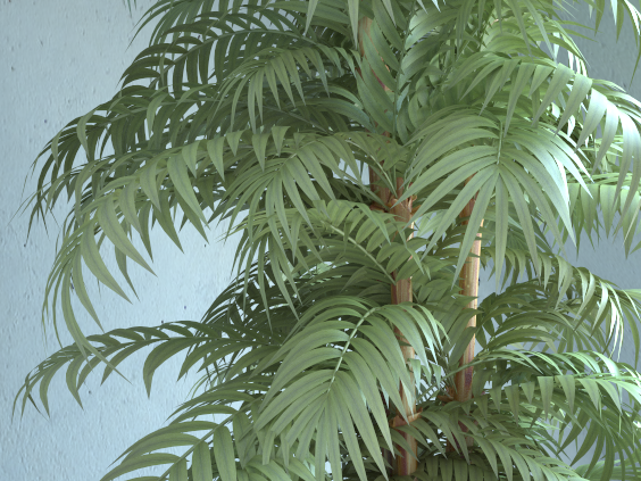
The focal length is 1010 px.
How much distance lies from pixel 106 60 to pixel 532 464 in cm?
141

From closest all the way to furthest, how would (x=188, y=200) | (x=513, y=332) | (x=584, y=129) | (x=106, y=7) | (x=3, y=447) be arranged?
(x=584, y=129) → (x=188, y=200) → (x=513, y=332) → (x=3, y=447) → (x=106, y=7)

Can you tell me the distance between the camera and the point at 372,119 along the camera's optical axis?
3.97 feet

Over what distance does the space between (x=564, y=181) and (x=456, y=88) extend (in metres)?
0.17

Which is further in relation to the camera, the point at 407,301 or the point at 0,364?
the point at 0,364

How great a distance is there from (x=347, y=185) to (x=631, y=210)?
13.6 inches

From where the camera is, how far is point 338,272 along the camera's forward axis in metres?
1.17

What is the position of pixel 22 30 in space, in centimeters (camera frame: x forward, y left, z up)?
(207, 60, 42)

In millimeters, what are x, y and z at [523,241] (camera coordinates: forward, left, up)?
(1501, -304, -2)

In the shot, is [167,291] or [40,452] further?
[167,291]

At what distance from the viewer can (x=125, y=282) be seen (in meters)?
2.17

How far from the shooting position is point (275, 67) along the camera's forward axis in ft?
3.64

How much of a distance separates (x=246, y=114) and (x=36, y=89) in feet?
3.24

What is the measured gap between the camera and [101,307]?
214cm

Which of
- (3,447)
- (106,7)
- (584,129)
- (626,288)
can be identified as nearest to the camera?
(584,129)

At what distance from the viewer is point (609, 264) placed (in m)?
2.34

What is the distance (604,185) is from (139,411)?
4.65 ft

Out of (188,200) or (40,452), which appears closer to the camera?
(188,200)

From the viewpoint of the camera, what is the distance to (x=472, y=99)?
1057mm

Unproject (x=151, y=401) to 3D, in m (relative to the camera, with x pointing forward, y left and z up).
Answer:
(2.19, 0.37, -0.35)

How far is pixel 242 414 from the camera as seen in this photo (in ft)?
3.30

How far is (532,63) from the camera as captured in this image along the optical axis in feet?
3.21

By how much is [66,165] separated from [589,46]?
1153 mm
